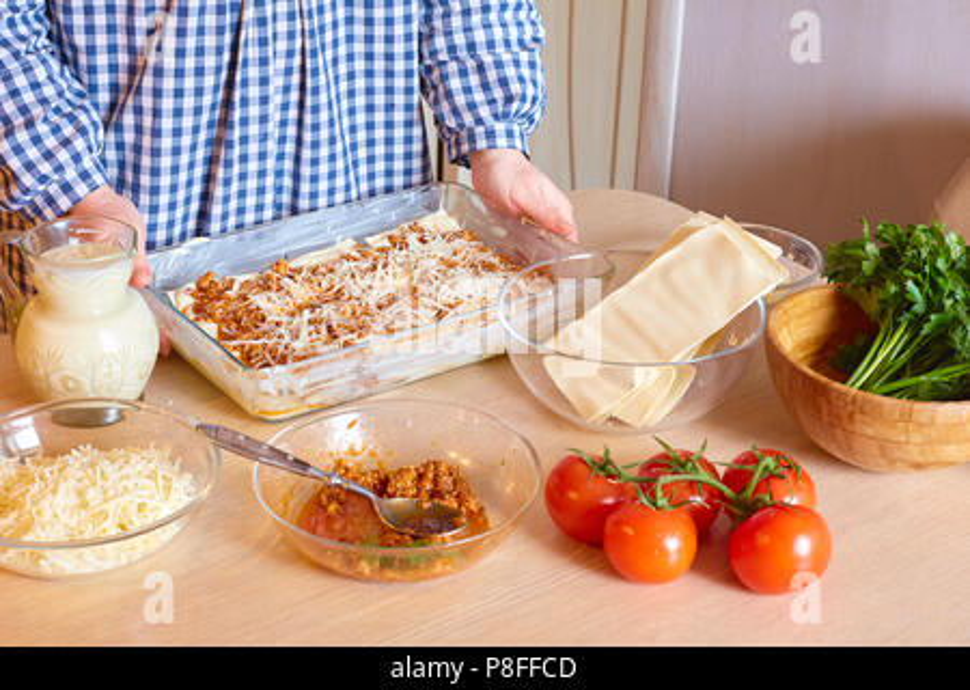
Query: As seen in the photo, which lies farther from the camera: the point at [475, 149] or the point at [283, 412]?
Result: The point at [475, 149], by depth.
Query: Check whether the point at [76, 7] lies at a greater depth than the metal spoon seen at [384, 507].
Result: yep
Query: Give me the range from the camera to the glass bowl with meat sauce seen at [393, 471]. (Unit: cm) A rough figure will do.
Result: Roughly 114 cm.
Query: How far away from the viewer does the point at [82, 438] sit? (Unit: cm) A rough figure will do.
Result: Approximately 114 cm.
Query: Taking depth into account, what's the distance between the glass bowl with meat sauce seen at [393, 471] and the metal spoon seen at [384, 507]? (Unit: cm) A rough figure will do.
Result: That's roughly 5 cm.
